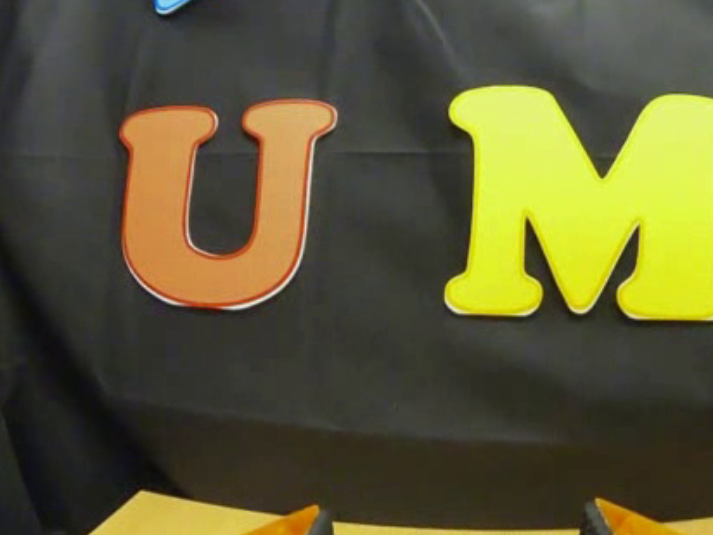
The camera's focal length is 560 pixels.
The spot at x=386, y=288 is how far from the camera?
61.5 cm
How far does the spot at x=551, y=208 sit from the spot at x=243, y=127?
38.1 cm
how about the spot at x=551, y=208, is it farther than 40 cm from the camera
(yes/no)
yes
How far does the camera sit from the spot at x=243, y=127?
65.1 cm
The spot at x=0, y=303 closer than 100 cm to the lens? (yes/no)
yes
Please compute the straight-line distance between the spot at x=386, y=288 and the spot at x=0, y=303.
54.3 cm
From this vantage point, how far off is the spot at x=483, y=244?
59.2 cm
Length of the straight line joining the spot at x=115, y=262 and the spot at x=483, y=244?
46.0 cm
